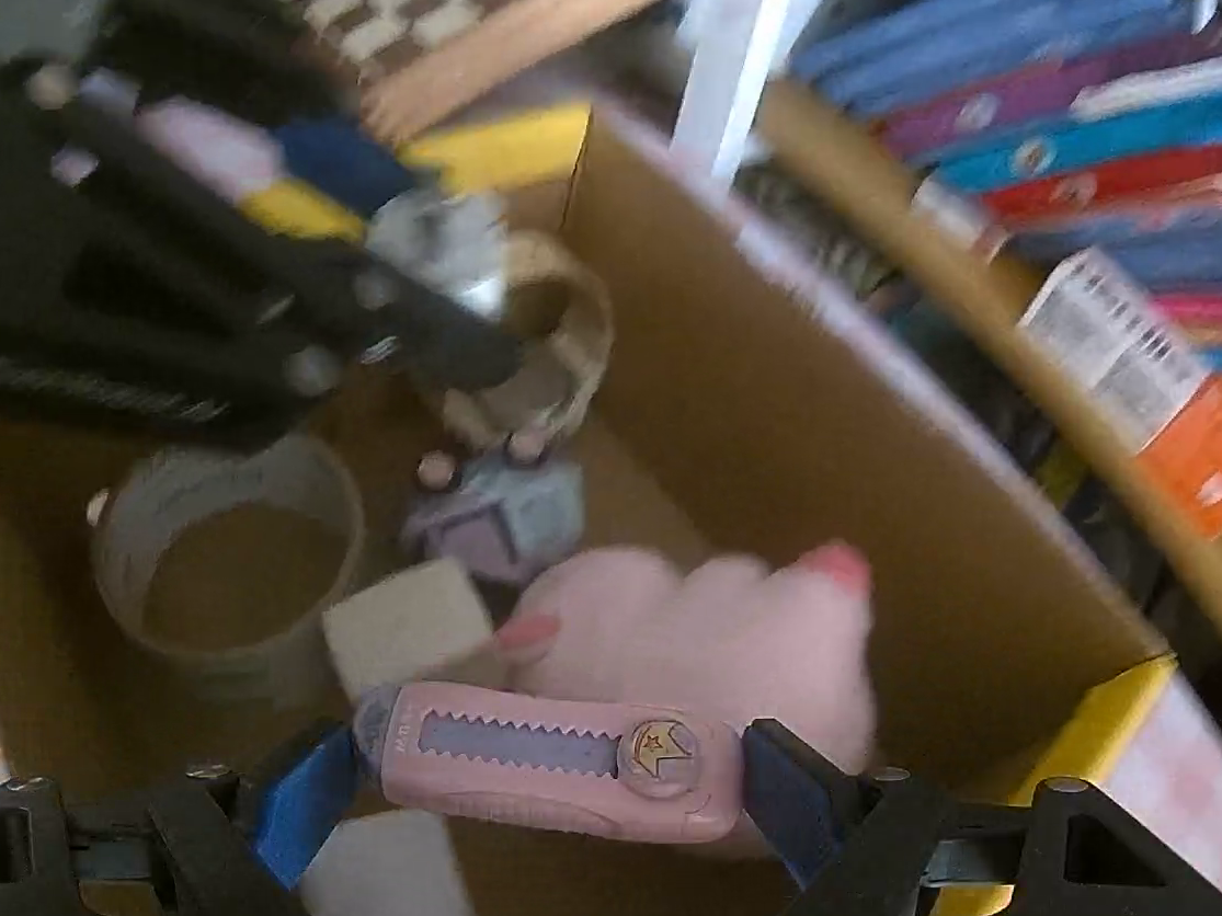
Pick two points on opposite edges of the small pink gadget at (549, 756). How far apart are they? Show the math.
Physical size ≈ 2.2 cm
Opposite edges: (541, 828), (556, 700)
Apparent size = √((556 − 541)² + (828 − 700)²) = 129 px
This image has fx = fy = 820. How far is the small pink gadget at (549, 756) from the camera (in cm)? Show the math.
Depth = focal length × physical size ÷ apparent size = 820 × 2.2 ÷ 129 = 14.0 cm
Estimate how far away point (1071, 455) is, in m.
0.428
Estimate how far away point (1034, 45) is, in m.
0.300
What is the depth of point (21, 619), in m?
0.160
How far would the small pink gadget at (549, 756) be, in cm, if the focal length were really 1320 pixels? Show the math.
Depth = focal length × physical size ÷ apparent size = 1320 × 2.2 ÷ 129 = 22.5 cm
